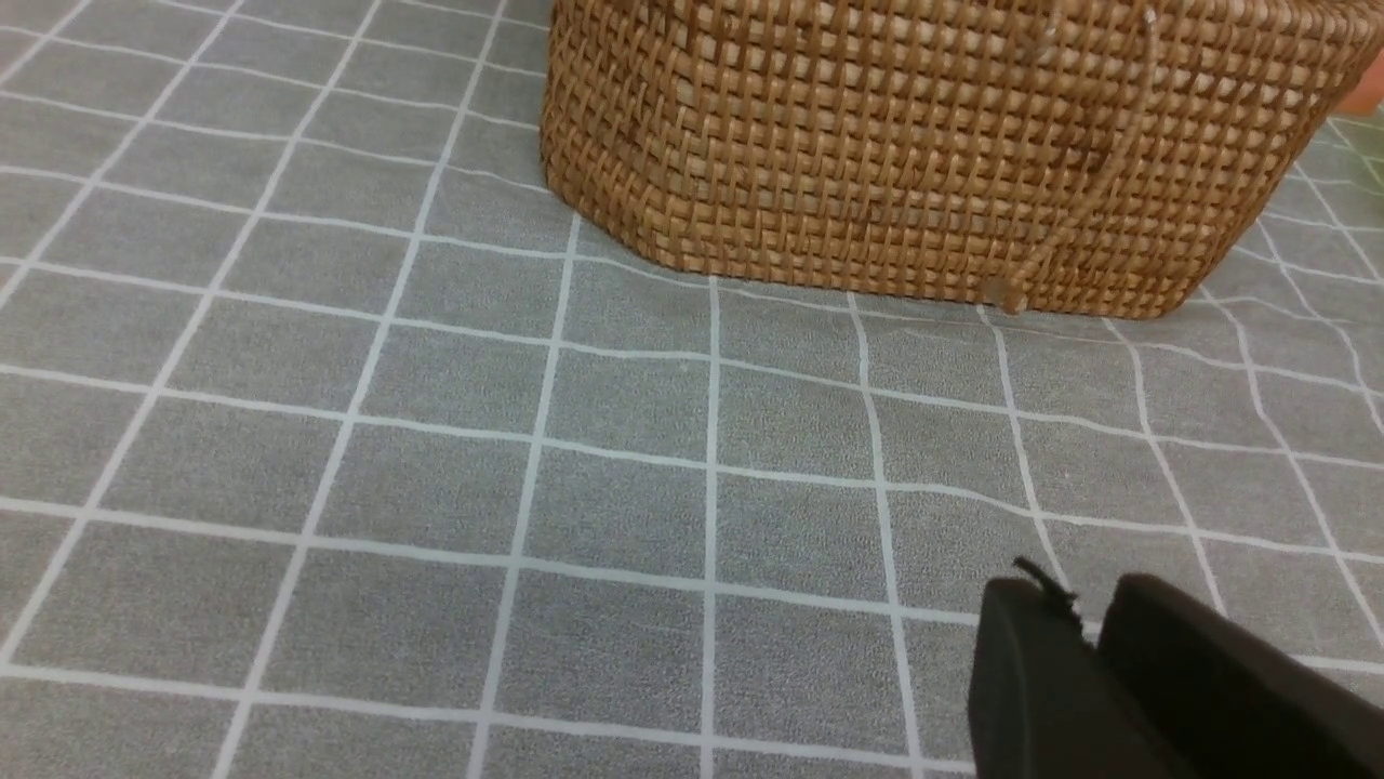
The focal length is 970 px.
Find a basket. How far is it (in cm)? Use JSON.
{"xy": [918, 153], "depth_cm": 30.4}
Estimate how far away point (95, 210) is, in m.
0.30
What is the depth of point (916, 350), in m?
0.33
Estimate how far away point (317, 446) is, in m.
0.26
